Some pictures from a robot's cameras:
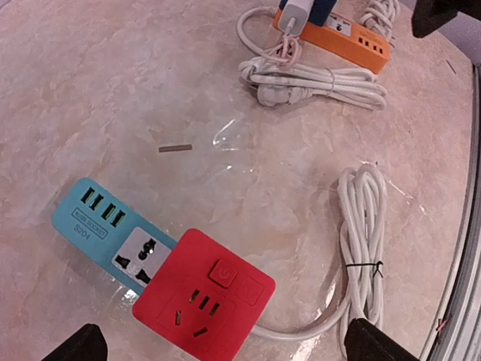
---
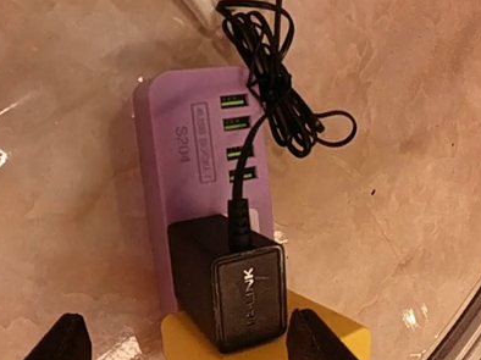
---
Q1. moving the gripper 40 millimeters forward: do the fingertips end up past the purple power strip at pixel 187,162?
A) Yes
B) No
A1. B

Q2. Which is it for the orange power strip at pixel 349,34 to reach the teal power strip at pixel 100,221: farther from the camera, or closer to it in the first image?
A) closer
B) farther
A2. A

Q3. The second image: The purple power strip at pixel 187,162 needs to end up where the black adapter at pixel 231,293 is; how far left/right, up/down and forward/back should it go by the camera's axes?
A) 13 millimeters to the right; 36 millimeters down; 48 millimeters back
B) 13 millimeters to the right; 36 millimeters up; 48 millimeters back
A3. A

